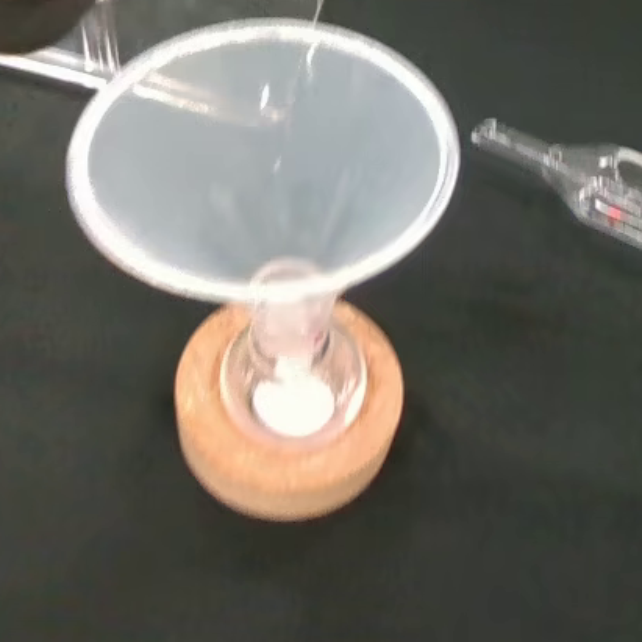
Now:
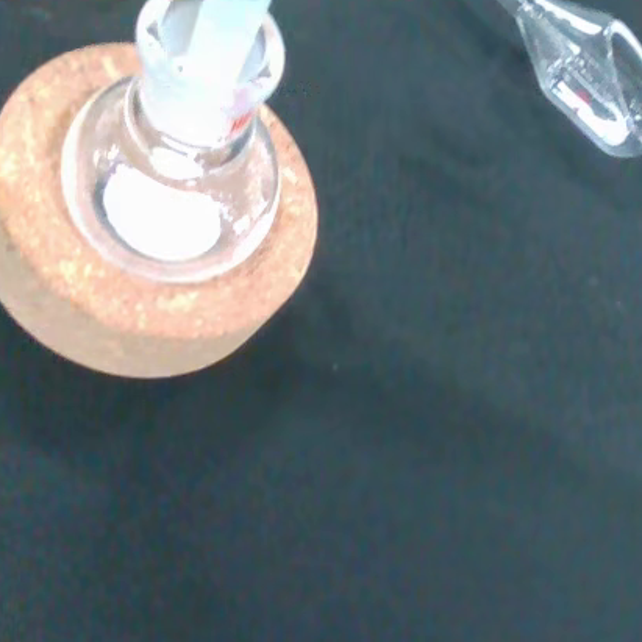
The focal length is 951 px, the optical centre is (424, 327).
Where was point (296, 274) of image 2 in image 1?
[392, 419]
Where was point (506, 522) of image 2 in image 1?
[615, 569]
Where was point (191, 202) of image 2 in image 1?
[308, 392]
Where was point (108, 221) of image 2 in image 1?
[259, 420]
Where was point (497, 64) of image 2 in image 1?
[535, 209]
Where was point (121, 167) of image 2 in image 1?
[259, 383]
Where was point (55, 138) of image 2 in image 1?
[213, 375]
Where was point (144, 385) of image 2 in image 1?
[312, 524]
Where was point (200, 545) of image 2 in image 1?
[374, 631]
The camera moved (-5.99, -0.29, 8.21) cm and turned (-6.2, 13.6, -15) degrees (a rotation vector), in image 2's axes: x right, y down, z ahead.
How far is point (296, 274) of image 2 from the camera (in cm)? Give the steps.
Match in image 1: (392, 419)
Lens distortion: small
Without the rotation = (392, 419) rotated by (6.2, -13.6, 15) degrees = (153, 276)
Parallax in x = 153 - 296 = -143 px
Pixels from centre = 153 - 424 = -271 px
Depth = (focal length * move right - pixels from centre * move ahead) / parallax = (951 * (-5.99) - (-271) * 8.21) / (-143) = (-5696.49 - (-2224.91)) / (-143) = -3471.58 / (-143) = 24.3 cm
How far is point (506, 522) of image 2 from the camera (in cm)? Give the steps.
Match in image 1: (615, 569)
Lens distortion: small
Without the rotation = (615, 569) rotated by (6.2, -13.6, 15) degrees = (334, 471)
Parallax in x = 334 - 506 = -172 px
Pixels from centre = 334 - 424 = -90 px
Depth = (focal length * move right - pixels from centre * move ahead) / parallax = (951 * (-5.99) - (-90) * 8.21) / (-172) = (-5696.49 - (-738.9)) / (-172) = -4957.59 / (-172) = 28.8 cm
